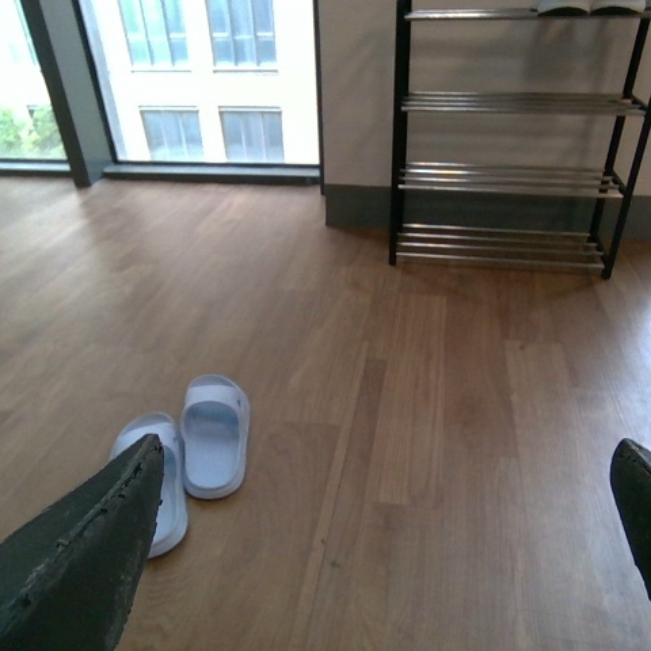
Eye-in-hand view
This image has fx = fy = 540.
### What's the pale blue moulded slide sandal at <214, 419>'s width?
roughly 3.7 inches

